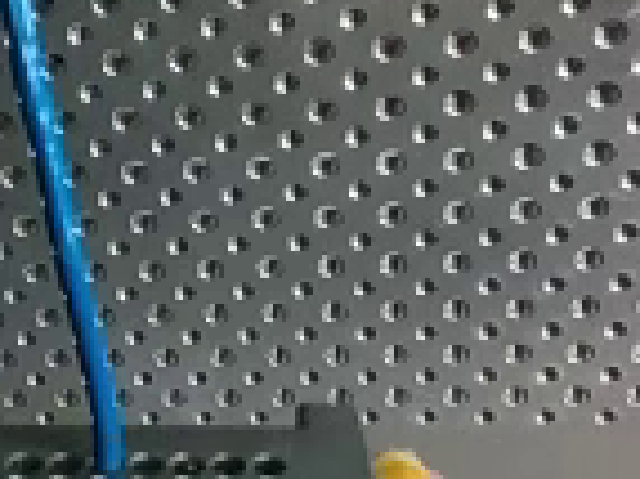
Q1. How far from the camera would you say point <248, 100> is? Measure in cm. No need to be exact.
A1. 41

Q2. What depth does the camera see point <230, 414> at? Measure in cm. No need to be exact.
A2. 49

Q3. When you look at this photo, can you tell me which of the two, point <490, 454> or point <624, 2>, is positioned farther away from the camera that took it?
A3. point <490, 454>

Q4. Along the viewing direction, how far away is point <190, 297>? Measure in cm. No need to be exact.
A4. 46

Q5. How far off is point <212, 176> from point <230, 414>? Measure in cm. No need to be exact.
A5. 11

